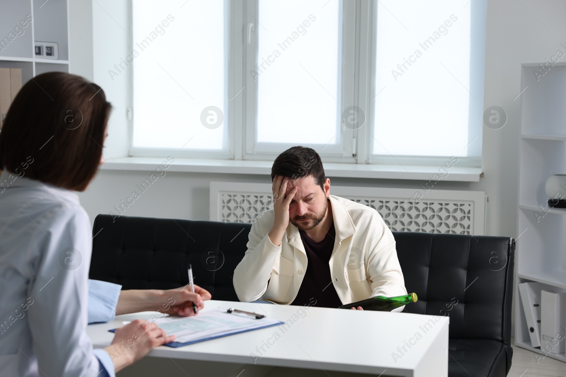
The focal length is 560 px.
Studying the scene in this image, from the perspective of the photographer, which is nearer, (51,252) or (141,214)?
(51,252)

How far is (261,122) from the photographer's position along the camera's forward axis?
3854 millimetres

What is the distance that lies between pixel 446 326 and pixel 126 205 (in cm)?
284

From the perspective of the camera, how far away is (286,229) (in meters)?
2.06

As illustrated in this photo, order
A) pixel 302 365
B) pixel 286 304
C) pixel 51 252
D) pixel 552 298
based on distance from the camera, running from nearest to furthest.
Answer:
pixel 51 252 → pixel 302 365 → pixel 286 304 → pixel 552 298

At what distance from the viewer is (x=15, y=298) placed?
945mm

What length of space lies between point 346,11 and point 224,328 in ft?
9.19

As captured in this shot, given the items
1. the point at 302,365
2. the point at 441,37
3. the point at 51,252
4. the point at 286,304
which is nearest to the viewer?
the point at 51,252

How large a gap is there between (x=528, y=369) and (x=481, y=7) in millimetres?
2113

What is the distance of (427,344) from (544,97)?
229 centimetres

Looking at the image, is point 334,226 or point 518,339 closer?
point 334,226

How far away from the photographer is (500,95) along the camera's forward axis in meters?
3.24

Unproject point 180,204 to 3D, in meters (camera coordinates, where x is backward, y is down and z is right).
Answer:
(-3.76, 0.11, -0.69)

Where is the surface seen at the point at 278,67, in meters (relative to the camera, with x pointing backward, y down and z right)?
(-3.76, -0.82, -0.03)

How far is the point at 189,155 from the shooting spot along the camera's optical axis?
402cm

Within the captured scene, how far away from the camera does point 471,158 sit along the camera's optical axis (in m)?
3.54

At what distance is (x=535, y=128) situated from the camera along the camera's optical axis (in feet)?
10.0

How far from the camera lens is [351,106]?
12.1ft

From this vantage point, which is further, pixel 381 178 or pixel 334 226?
pixel 381 178

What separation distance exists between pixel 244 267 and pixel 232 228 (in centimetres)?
38

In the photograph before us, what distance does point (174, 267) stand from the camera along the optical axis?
2.33 meters

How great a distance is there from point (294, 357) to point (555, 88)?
2.55m

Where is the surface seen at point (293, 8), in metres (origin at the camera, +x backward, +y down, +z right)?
(-3.71, -1.20, 0.07)
